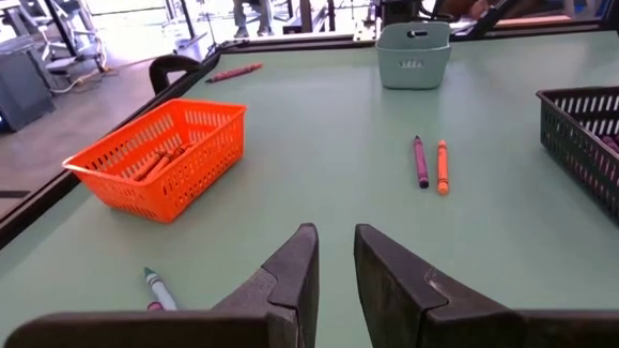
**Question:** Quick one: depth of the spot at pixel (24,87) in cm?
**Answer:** 282.6 cm

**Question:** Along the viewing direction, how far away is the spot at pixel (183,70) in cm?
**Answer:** 68.0 cm

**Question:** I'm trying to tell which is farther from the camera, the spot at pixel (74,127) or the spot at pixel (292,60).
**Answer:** The spot at pixel (74,127)

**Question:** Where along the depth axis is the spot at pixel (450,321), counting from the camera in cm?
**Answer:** 4.9 cm

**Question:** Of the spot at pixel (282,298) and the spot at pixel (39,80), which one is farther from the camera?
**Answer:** The spot at pixel (39,80)

